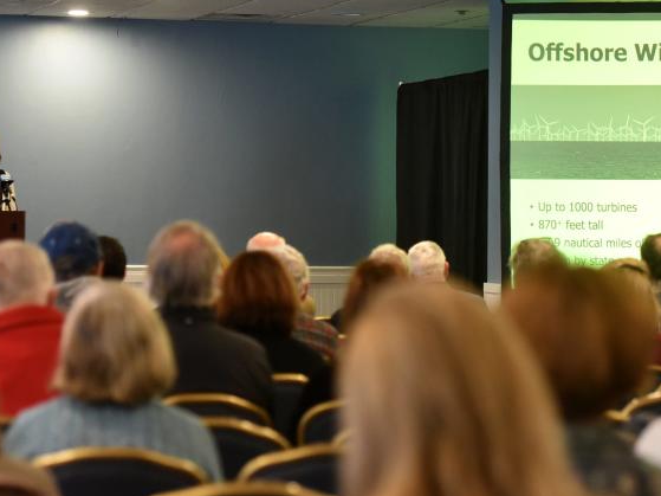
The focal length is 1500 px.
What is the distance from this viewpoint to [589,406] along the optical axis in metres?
2.18

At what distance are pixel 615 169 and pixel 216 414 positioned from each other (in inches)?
303

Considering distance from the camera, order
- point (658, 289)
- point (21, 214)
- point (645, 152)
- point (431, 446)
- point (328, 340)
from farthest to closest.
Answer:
point (645, 152), point (21, 214), point (658, 289), point (328, 340), point (431, 446)

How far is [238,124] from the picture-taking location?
1352cm

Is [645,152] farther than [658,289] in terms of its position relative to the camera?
Yes

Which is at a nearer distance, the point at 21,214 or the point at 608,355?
the point at 608,355

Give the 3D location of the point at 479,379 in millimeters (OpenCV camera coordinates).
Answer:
(150, 132, 1501)

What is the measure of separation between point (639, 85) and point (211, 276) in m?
7.23

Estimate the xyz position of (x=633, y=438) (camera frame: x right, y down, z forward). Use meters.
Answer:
(0.66, 0.41, 3.23)

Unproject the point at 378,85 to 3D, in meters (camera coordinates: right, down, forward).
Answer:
(0.45, -1.49, 13.78)

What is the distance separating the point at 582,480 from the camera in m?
2.15

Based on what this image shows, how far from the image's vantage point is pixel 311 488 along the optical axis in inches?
123

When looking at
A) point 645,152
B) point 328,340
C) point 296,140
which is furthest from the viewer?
point 296,140

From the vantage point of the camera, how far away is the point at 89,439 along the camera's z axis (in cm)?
318

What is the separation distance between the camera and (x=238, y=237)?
1356 cm

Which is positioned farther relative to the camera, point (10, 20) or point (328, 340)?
point (10, 20)

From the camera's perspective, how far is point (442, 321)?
1520 millimetres

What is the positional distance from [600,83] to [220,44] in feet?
12.5

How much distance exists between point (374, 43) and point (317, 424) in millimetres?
9934

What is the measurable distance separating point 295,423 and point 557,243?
702 centimetres

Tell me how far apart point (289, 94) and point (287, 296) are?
8.77 m

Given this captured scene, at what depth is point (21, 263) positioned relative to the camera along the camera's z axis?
430 cm

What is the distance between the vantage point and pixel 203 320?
4.51 m
